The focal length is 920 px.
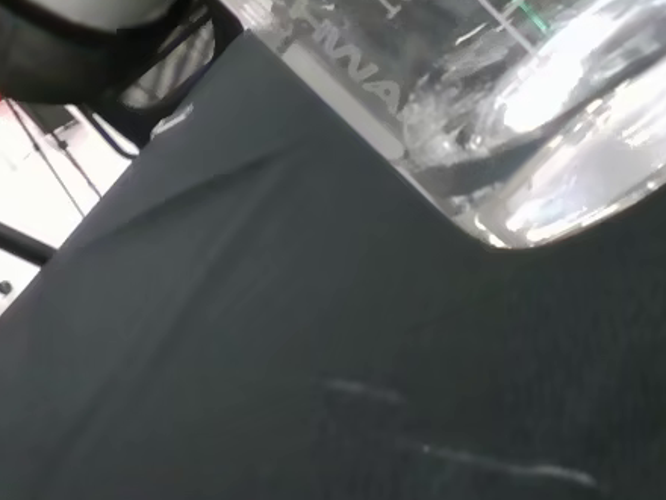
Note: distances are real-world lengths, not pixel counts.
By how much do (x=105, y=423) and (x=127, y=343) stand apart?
0.06 m

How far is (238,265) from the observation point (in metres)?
0.44

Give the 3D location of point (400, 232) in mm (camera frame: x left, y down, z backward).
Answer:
(-27, -7, -364)

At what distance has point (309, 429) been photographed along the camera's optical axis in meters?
0.30

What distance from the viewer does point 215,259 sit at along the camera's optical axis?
0.47m

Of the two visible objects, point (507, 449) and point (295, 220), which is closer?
point (507, 449)

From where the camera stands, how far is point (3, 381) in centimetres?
52.0

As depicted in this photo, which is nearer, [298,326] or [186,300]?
[298,326]

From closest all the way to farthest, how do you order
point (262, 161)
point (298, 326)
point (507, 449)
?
point (507, 449)
point (298, 326)
point (262, 161)

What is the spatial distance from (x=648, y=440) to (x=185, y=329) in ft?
0.82

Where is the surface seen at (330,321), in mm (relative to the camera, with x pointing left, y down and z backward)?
(1, 27, -342)

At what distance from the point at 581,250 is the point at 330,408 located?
0.09 m

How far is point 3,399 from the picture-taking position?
1.626 ft

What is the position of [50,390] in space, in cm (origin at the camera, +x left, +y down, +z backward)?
(14.2, 7.1, -46.6)

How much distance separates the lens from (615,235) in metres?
0.28

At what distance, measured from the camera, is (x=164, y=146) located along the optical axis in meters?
0.73

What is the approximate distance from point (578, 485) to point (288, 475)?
0.331 ft

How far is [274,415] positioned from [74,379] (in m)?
0.18

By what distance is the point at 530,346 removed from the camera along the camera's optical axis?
262 mm

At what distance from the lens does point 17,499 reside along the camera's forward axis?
0.39 m

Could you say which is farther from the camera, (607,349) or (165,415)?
(165,415)

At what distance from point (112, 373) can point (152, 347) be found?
0.076 feet

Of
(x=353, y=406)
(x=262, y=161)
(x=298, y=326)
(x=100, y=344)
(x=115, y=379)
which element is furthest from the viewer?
(x=262, y=161)
